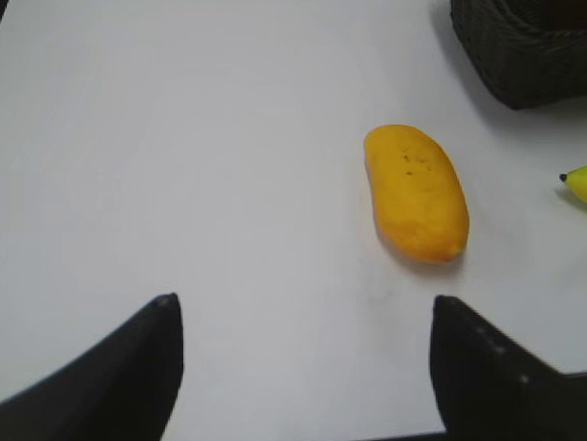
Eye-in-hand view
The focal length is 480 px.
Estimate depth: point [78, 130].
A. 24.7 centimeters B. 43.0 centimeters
B. 43.0 centimeters

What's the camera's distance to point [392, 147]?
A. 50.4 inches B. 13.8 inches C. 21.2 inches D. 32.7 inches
B. 13.8 inches

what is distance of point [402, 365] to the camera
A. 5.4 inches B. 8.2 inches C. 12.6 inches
C. 12.6 inches

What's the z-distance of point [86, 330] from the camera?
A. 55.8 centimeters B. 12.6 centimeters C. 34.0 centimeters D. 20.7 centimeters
C. 34.0 centimeters

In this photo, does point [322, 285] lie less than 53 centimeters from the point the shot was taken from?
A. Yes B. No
A. Yes

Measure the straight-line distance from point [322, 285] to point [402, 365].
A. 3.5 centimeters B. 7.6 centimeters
B. 7.6 centimeters

